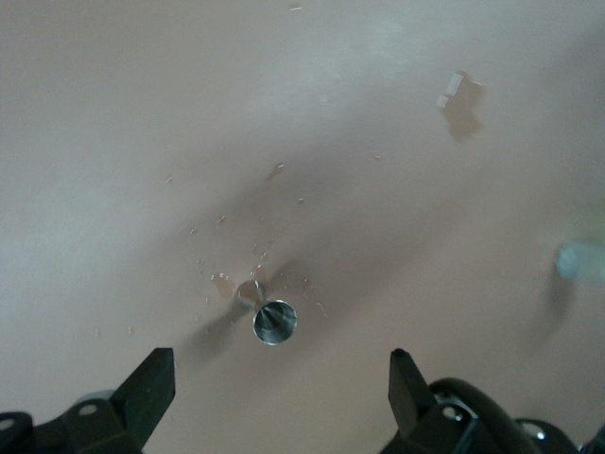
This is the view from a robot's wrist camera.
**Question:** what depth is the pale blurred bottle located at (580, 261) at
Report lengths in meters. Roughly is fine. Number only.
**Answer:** 0.68

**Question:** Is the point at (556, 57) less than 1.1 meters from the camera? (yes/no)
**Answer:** Yes

